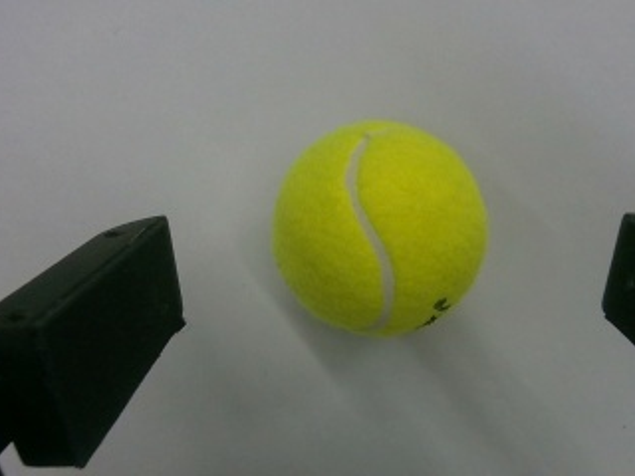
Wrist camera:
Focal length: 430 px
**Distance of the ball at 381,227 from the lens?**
About 10.9 cm.

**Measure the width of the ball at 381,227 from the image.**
About 6.2 cm.

